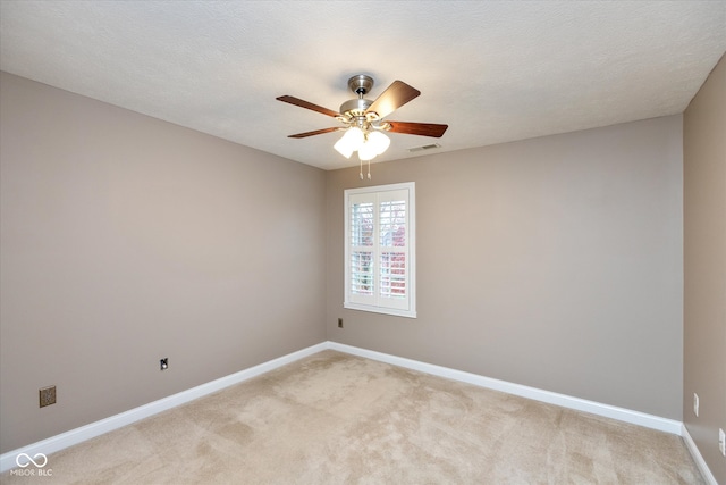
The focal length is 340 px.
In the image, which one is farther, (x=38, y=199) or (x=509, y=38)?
(x=38, y=199)

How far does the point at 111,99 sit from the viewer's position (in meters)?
2.53

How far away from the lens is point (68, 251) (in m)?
2.42

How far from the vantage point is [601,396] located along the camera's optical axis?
2924mm

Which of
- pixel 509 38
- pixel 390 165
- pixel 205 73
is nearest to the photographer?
pixel 509 38

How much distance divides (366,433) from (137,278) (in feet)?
7.25

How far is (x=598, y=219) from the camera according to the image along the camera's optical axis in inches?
116

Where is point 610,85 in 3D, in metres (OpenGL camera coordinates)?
(1.61, 1.02, -2.21)

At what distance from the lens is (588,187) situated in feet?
9.84

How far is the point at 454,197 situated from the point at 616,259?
1563mm

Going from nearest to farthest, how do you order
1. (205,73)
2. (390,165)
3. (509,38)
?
(509,38), (205,73), (390,165)

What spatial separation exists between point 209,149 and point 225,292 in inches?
56.1

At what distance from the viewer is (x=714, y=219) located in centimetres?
201

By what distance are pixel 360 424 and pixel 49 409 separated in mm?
2176

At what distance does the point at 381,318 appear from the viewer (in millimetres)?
4246

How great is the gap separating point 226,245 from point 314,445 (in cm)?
205

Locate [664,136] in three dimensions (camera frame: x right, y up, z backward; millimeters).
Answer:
(2386, 836, -2701)

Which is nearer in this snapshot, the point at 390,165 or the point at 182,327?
the point at 182,327

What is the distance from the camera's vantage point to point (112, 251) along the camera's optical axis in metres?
2.65

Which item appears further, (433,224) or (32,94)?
(433,224)

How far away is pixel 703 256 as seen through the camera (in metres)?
2.18

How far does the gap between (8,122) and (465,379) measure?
425 cm

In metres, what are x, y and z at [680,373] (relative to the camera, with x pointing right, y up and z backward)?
(2.46, -1.01, -2.64)
